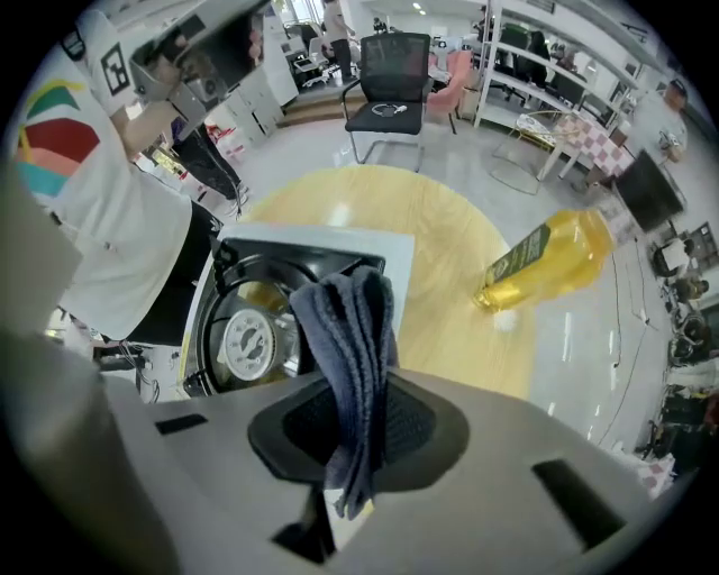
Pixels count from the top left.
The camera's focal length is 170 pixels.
point (x=507, y=199) distance from viewpoint:
99.0 cm
point (x=339, y=149) z distance from camera:
143.4 cm
viewer distance to the burner:
14.9 cm
